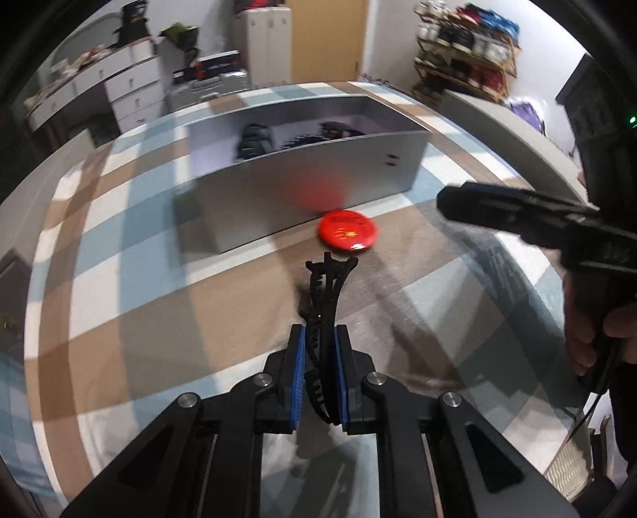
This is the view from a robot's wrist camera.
If a label said the grey box seen at 249,200 is shorter than the red badge, would the label be inaccurate?
Answer:
Yes
Which would need the smaller protective sleeve, the grey box seen at 249,200 or the red badge?
Answer:
The red badge
